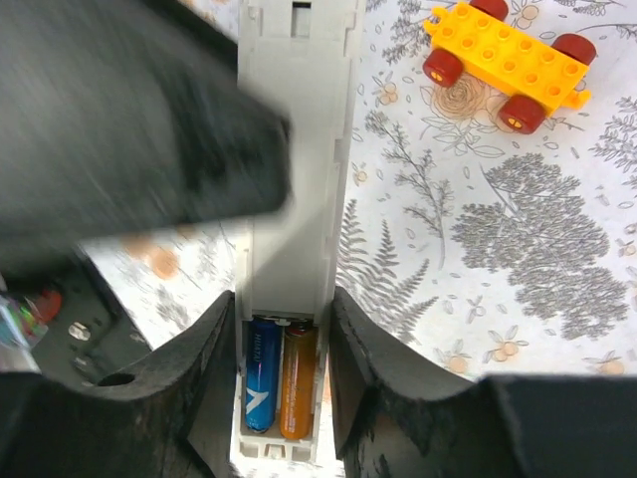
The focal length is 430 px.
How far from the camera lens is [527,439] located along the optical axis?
33mm

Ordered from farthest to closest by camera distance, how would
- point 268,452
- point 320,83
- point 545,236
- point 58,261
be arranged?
point 58,261, point 545,236, point 268,452, point 320,83

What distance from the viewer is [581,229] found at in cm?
30.1

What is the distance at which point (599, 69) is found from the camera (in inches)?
12.03

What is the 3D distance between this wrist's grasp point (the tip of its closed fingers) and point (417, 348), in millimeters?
204

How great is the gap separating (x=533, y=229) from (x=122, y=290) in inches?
13.83

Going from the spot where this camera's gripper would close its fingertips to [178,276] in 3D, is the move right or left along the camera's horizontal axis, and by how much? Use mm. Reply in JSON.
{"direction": "left", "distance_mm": 115}

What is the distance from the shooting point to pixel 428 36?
13.28 inches

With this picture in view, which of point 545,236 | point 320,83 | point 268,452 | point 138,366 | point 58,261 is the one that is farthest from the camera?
point 58,261

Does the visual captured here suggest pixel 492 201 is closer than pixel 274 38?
No

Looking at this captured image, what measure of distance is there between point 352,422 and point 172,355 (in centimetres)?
4.0

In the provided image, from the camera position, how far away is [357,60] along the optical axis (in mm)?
100

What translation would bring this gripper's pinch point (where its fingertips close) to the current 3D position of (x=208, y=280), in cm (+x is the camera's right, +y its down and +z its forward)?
(-8.5, 1.6, 22.5)

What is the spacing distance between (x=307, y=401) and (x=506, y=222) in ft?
0.753

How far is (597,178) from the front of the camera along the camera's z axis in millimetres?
301

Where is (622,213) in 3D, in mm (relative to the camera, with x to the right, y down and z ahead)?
(198, -17, 296)

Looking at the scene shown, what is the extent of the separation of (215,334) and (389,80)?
295mm

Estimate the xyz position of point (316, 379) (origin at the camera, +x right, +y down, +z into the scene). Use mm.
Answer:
(-1, 45, 139)

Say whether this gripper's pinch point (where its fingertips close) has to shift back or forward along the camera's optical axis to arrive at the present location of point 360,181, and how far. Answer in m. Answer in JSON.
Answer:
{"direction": "forward", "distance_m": 0.195}

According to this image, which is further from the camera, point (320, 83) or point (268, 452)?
point (268, 452)

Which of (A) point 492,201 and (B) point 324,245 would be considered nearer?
(B) point 324,245

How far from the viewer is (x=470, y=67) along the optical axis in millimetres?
309

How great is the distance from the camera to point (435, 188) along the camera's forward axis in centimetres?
32.8

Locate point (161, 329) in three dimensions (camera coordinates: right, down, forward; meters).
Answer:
(-0.144, 0.082, 0.382)

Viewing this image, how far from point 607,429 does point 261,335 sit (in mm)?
106

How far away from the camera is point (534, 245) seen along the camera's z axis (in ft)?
1.012

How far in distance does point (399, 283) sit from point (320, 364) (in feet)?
0.666
